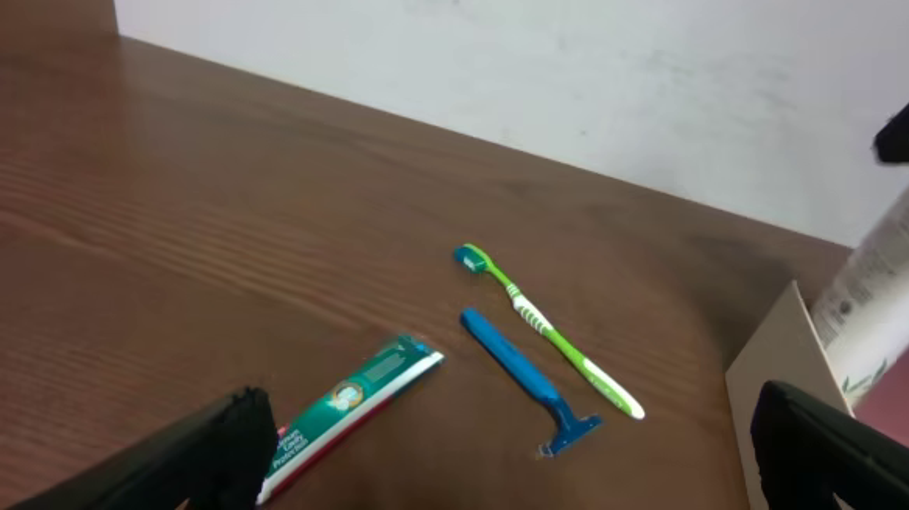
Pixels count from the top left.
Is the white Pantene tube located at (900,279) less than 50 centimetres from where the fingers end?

yes

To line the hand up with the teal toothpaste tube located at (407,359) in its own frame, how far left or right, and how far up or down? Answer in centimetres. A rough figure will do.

The alignment correction needed for the teal toothpaste tube located at (407,359) in the end effector's frame is 6 centimetres to the left and 13 centimetres down.

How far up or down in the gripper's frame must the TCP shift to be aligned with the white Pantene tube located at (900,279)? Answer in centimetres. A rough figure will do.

For the arm to point straight at the white Pantene tube located at (900,279), its up/down shift in the tool frame is 6 centimetres down.

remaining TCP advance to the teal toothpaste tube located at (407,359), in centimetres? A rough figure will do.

The teal toothpaste tube located at (407,359) is 16 centimetres ahead.

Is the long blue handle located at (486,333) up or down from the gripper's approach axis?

To aim directly at the long blue handle located at (486,333), the end effector must shift, in its own frame, down.

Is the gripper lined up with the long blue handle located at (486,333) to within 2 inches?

no

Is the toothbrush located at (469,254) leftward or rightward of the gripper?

The answer is left.

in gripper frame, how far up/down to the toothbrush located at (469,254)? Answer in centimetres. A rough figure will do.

The up/down move of the end effector in its own frame that lines it up with the toothbrush located at (469,254) is 12 centimetres down.

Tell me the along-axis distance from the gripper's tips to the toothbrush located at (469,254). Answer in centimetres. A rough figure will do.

Around 28 centimetres forward.

